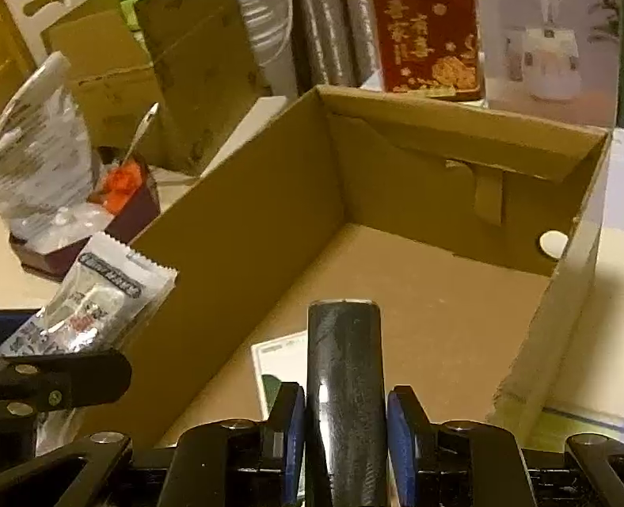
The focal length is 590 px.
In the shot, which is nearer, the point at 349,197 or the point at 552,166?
the point at 552,166

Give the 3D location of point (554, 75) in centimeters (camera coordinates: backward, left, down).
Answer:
(-51.9, -23.1, -17.2)

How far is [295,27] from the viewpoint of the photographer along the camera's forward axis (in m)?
1.60

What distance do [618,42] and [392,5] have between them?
0.736ft

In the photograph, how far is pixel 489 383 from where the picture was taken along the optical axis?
1.178 ft

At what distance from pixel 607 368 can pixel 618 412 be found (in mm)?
34

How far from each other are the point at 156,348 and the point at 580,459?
310 millimetres

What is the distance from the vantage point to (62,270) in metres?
1.00

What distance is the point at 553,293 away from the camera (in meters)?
0.24

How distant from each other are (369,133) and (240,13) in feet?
3.57

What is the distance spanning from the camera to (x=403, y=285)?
43.8 centimetres

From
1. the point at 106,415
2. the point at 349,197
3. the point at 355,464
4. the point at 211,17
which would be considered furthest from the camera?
the point at 211,17

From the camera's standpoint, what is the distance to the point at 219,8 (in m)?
1.27

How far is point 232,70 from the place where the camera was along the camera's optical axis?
1.36 m

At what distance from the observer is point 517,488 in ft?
0.24

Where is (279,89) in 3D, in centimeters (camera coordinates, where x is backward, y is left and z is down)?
(-163.7, 9.3, -46.1)

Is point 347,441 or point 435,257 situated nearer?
point 347,441

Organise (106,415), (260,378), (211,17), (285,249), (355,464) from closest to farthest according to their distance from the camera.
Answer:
(355,464)
(106,415)
(260,378)
(285,249)
(211,17)

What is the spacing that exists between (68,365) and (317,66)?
5.427 feet

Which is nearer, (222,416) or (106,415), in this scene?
(106,415)

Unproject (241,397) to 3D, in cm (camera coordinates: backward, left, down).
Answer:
(-39.1, 4.8, 9.6)

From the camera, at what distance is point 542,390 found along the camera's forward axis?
300mm

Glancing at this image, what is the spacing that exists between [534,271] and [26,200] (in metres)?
0.95
